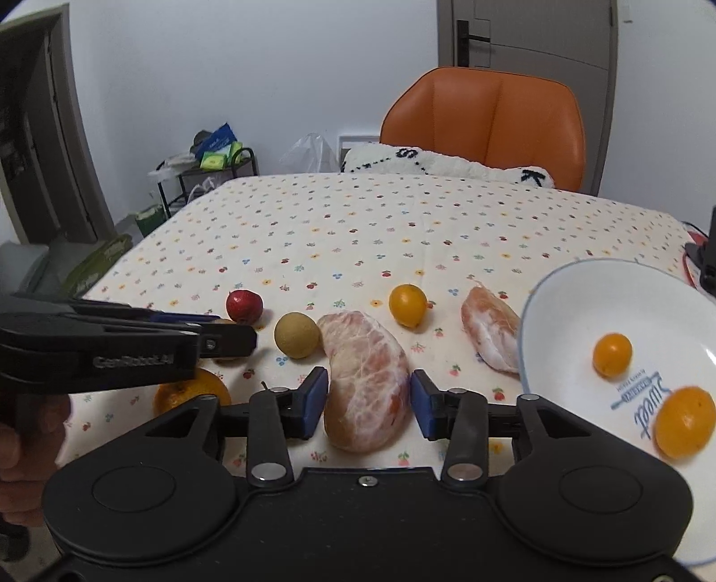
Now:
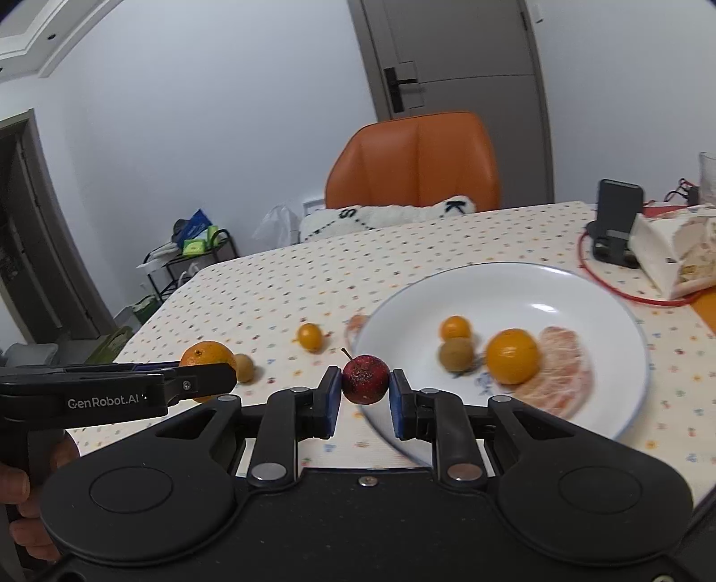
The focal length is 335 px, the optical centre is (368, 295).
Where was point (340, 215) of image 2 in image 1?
[398, 154]
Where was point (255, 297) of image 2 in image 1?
[305, 227]
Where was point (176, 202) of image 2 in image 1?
[202, 114]
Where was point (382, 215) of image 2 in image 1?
[447, 165]
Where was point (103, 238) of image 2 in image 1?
[118, 141]
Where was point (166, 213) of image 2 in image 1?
[189, 125]
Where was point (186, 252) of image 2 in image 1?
[203, 165]
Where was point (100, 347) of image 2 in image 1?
[96, 252]
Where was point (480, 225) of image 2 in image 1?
[581, 208]
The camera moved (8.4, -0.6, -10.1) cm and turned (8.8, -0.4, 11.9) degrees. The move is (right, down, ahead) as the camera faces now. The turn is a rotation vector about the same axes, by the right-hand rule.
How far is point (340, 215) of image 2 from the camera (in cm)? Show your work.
In image 1: (398, 154)
Lens distortion: too large to triangulate
Depth ≈ 82.2 cm
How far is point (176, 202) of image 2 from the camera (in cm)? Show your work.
In image 1: (202, 114)
Lens distortion: too large to triangulate
Depth ≈ 181.6 cm
